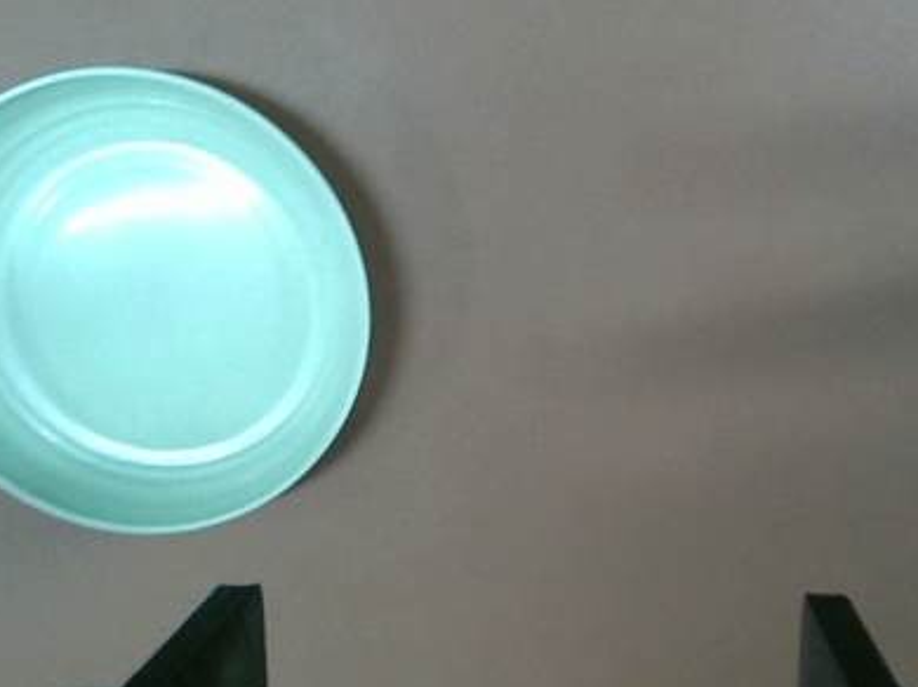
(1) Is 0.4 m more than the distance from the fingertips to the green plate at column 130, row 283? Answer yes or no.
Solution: yes
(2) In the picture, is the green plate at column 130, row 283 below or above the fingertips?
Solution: above
